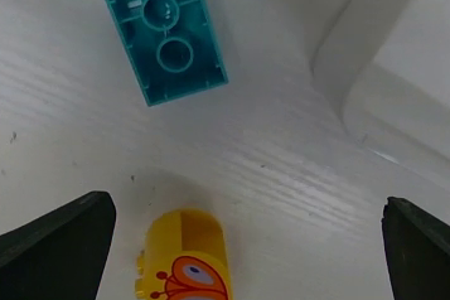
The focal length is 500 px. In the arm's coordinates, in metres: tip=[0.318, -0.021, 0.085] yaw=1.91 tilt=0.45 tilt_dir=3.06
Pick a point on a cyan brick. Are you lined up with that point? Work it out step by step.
Cyan brick: pixel (153, 3)
Going straight down, the gripper lands at: (217, 113)
Offset right in the picture ≈ -0.023 m
Offset up in the picture ≈ 0.050 m
Picture right, in the arm's axes = (cos(yaw), sin(yaw)) = (cos(1.91), sin(1.91)) = (-0.333, 0.943)
Picture up, in the arm's axes = (-sin(yaw), cos(yaw)) = (-0.943, -0.333)
Move = offset right × picture right + offset up × picture up = -0.023 × (-0.333, 0.943) + 0.050 × (-0.943, -0.333) = (-0.039, -0.038) m
Target = tip + move = (0.318, -0.021) + (-0.039, -0.038) = (0.279, -0.059) m
Distance to move = √((-0.039)² + (-0.038)²) = 0.054 m
Lined up (within 0.02 m)? 0.054 ≥ 0.02, so no
